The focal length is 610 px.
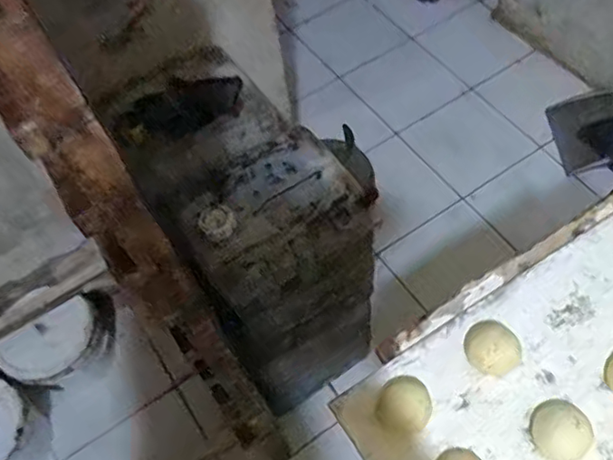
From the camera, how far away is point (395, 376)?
62.5 cm

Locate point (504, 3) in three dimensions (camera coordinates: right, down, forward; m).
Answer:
(0.699, -0.800, 2.119)

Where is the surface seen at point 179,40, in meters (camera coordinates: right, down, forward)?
(-0.246, -0.369, 1.202)

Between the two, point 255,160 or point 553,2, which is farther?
point 553,2

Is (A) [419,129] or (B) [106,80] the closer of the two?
(B) [106,80]

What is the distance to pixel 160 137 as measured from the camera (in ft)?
3.54

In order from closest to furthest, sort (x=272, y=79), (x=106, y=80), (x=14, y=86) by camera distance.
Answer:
(x=14, y=86) < (x=106, y=80) < (x=272, y=79)

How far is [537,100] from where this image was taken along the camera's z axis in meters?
1.95

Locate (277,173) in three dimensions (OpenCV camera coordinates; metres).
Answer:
(-0.050, -0.098, 1.058)

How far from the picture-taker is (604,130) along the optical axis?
175.4 centimetres

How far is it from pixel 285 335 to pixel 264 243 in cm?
22.3

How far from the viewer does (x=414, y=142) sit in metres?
1.93

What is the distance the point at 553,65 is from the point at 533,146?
0.41 metres

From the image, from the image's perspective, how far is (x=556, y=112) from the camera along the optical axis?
74.32 inches

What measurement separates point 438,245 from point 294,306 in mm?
745

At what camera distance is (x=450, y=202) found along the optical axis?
1768 mm

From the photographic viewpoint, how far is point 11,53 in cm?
36.2

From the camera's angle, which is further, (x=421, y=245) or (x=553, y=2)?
(x=553, y=2)

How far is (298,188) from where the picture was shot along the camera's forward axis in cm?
103.4

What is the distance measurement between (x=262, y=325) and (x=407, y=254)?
0.74 metres

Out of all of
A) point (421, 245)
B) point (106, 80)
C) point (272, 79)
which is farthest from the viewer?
point (421, 245)

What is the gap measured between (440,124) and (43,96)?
169.2 cm

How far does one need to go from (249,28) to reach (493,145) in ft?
3.02
